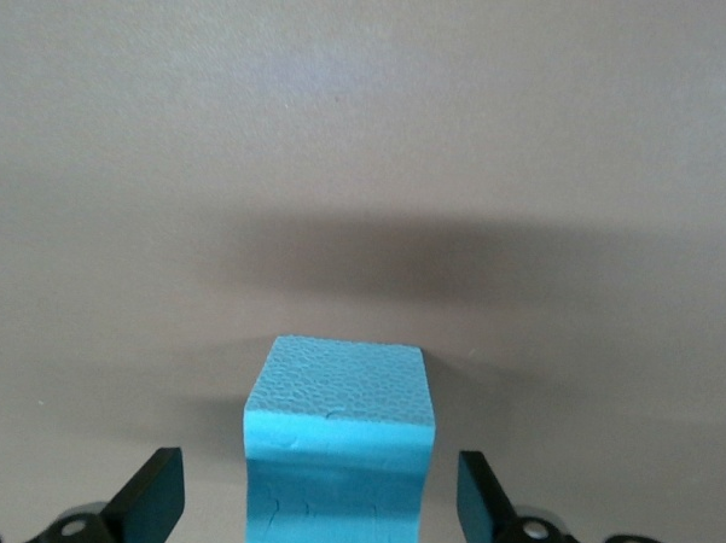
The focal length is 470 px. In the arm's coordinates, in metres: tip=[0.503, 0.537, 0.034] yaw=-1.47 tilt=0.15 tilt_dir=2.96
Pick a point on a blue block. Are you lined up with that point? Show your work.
Blue block: pixel (340, 472)
Going straight down, the gripper lands at: (325, 461)
Error right in the picture ~ 0.007 m
Error up in the picture ~ 0.007 m, ignoring height (the point only appears below the landing spot because of the viewpoint)
Picture right, in the arm's axes = (cos(yaw), sin(yaw)) = (cos(-1.47), sin(-1.47)) = (0.101, -0.995)
Picture up, in the arm's axes = (-sin(yaw), cos(yaw)) = (0.995, 0.101)
Move = error right * picture right + error up * picture up = 0.007 * (0.101, -0.995) + 0.007 * (0.995, 0.101) = (0.008, -0.006) m
Goal = tip + move = (0.503, 0.537) + (0.008, -0.006) = (0.511, 0.531) m
Distance to move = sqrt(0.008**2 + (-0.006)**2) = 0.010 m
Lined up (within 0.02 m)? 0.010 < 0.02, so yes
